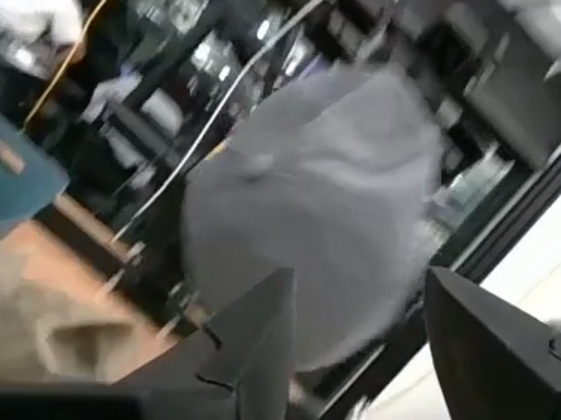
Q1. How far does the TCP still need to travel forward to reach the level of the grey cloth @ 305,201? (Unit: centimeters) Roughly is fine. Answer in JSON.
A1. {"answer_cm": 20}

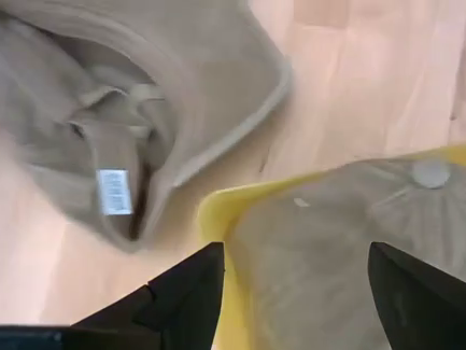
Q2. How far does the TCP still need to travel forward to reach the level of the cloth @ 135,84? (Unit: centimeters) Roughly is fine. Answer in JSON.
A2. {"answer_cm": 19}

